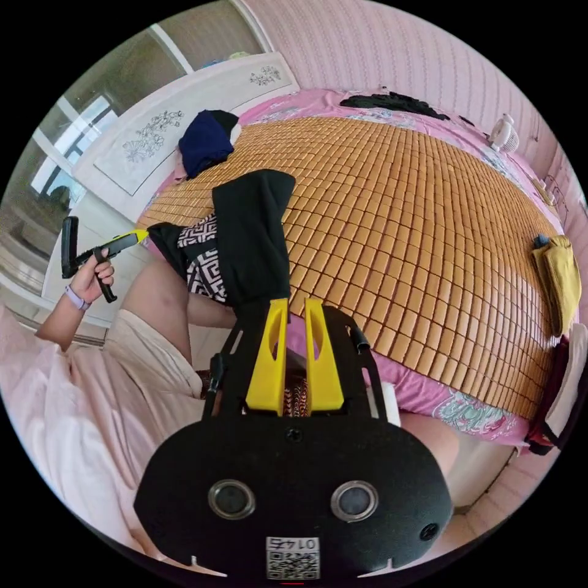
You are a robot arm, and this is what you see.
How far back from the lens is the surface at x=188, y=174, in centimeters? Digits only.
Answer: 53.6
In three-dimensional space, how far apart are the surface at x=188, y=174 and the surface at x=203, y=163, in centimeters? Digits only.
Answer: 8.7
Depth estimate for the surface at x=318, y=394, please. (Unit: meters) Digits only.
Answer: 0.061
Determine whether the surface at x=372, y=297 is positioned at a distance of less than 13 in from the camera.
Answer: Yes.
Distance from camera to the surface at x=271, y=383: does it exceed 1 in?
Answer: Yes.
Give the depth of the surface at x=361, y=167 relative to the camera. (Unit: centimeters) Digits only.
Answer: 35.1
